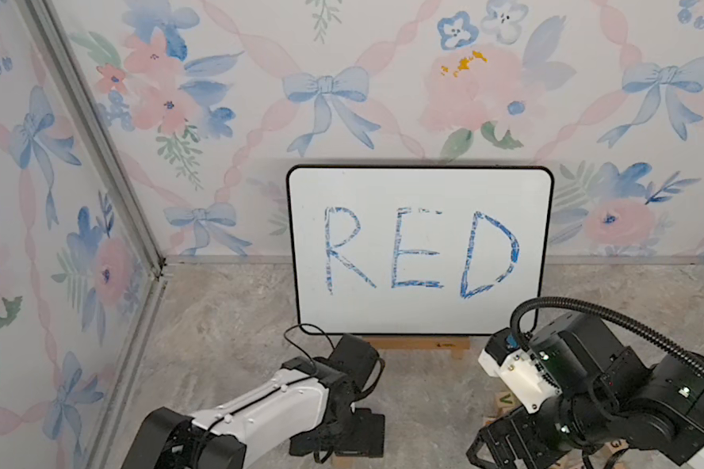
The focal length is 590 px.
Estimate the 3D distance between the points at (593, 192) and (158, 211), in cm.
85.6
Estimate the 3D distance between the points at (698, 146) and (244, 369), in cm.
91.0
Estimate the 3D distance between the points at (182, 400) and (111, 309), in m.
0.247
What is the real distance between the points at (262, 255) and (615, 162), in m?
0.733
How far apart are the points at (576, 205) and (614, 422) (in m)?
0.749
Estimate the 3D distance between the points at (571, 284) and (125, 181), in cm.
88.2
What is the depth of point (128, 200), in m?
1.122
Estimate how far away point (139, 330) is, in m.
1.174
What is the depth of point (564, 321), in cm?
55.7
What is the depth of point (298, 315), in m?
1.031
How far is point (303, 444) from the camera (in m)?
0.850
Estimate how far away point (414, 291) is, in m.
1.012
